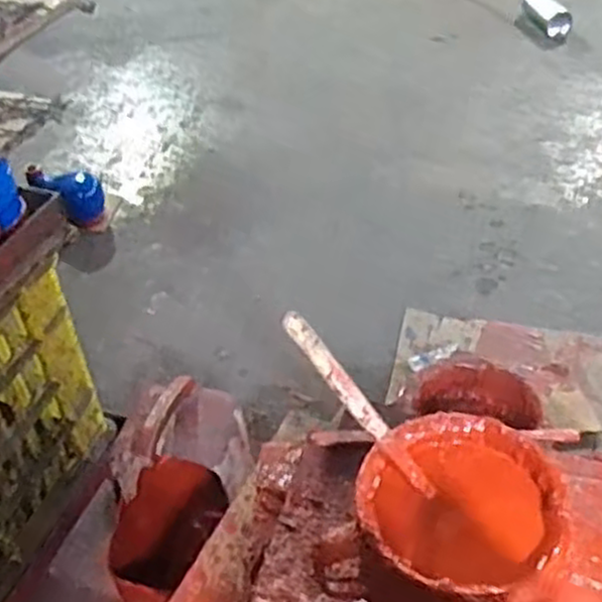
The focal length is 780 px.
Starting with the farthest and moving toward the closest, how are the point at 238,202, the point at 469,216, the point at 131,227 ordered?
the point at 131,227 > the point at 238,202 > the point at 469,216

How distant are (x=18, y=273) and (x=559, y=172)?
54.85 inches

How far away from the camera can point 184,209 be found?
2060 mm

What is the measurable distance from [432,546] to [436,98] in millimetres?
1891

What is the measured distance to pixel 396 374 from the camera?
4.212 feet

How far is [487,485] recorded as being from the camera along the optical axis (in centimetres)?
56.6

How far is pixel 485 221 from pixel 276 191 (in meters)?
0.509

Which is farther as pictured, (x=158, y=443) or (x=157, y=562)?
(x=157, y=562)

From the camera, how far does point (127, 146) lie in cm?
263.5

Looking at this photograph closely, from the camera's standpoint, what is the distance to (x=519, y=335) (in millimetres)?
1338

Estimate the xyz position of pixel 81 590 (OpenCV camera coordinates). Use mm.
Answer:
(-295, 388, 1027)

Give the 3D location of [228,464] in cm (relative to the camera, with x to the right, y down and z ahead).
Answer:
(-7.9, 17.7, 83.5)

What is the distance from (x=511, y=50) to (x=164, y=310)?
1.498 m

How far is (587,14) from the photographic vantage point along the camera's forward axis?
2567mm

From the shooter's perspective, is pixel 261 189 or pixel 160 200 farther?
pixel 160 200

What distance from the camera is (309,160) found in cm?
201.4

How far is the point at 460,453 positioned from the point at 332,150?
1.565 metres

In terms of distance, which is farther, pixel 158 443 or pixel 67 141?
pixel 67 141

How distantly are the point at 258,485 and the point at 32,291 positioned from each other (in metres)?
0.330

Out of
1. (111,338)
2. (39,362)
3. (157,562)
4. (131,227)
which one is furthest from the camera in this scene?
(131,227)

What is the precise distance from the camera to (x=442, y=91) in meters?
2.278

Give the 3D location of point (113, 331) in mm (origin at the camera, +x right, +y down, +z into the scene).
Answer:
(-369, 60, 1520)

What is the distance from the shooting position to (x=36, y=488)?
928 millimetres
